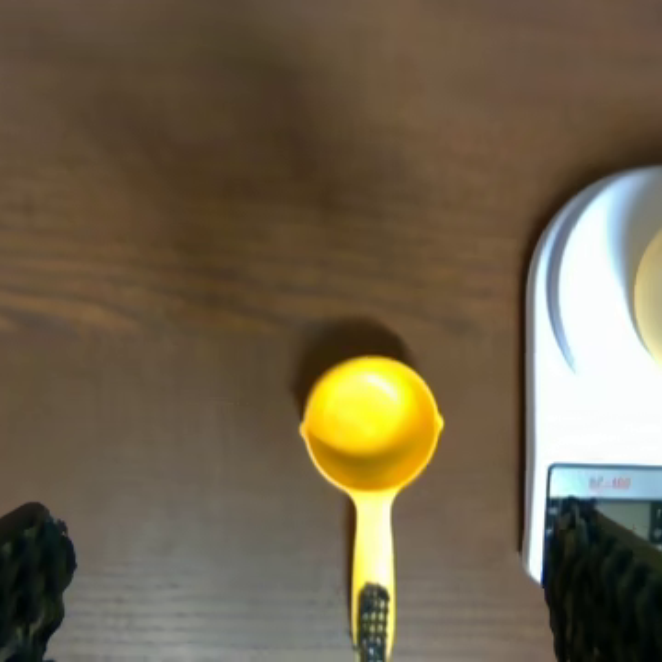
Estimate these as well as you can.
Q: How far must the arm move sideways so the gripper is aligned with the bright yellow scoop at (368, 423)?
A: 1.1 inches to the right
Q: How far do the arm's fingertips sit from the white scale at (585, 368)?
A: 9.6 inches
Q: After a 3 inches push forward along its pointing axis, is the end effector still shy of the bright yellow scoop at (368, 423)? Reply YES or NO.
A: YES
